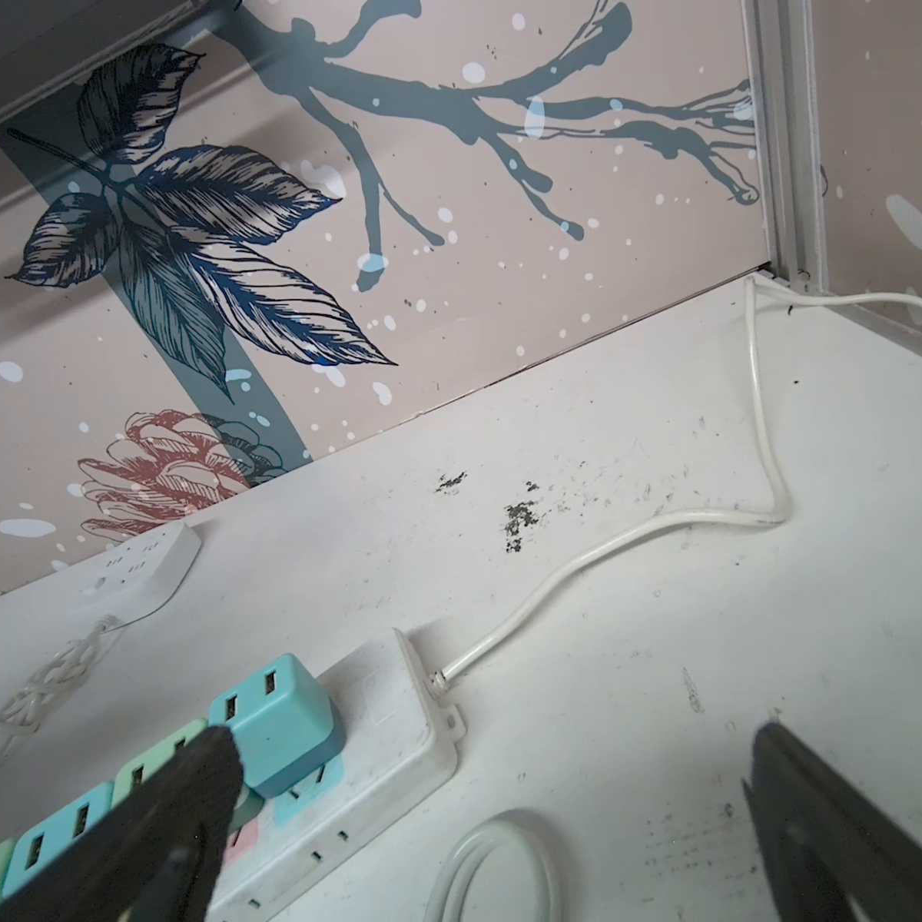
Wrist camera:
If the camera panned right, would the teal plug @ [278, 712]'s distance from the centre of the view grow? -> yes
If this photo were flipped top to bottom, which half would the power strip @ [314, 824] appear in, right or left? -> left
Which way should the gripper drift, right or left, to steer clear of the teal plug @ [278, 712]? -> right
